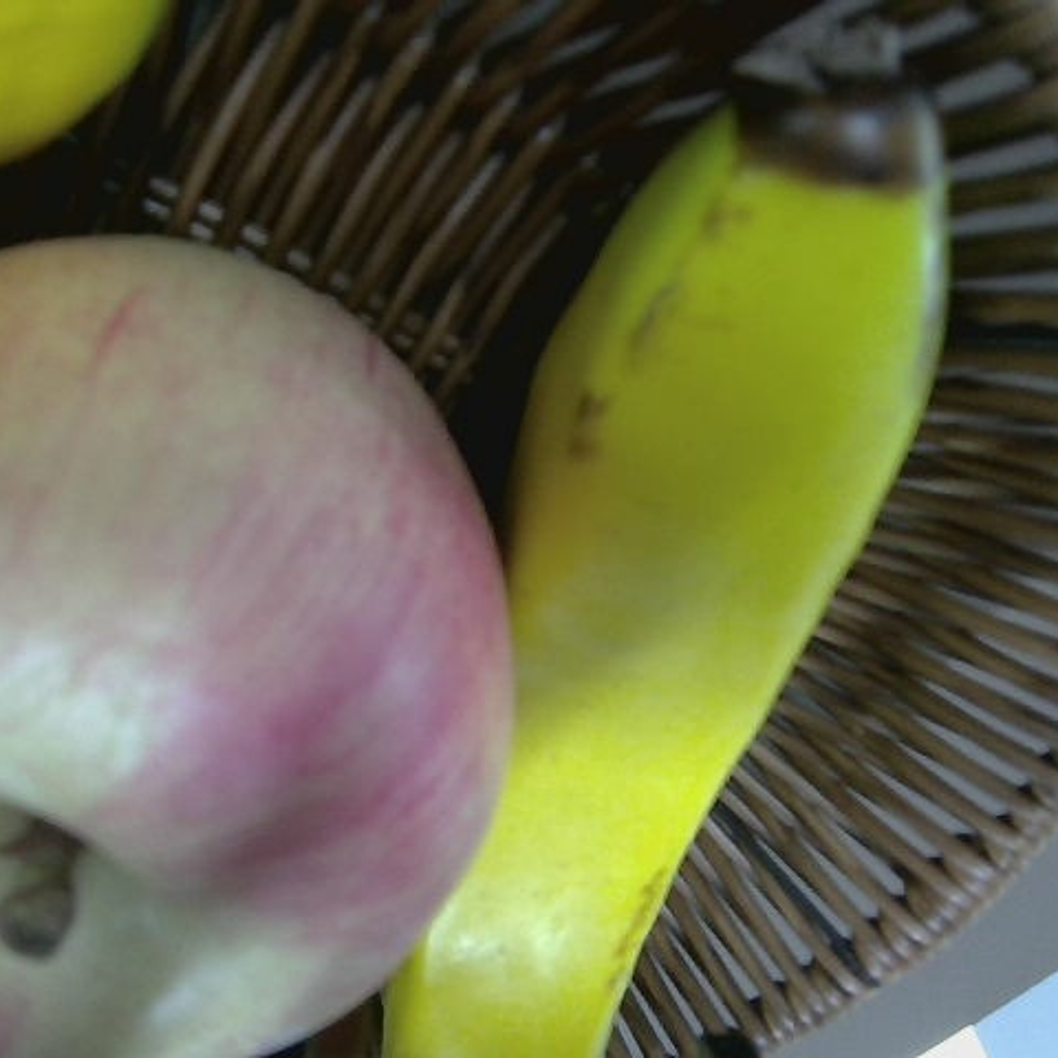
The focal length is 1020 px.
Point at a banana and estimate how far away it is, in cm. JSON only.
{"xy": [735, 373], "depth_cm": 9.3}
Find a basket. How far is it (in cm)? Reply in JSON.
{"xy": [430, 159], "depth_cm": 12.4}
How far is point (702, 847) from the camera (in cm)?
17.9
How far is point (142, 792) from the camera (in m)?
0.08
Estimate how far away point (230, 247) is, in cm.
12.9
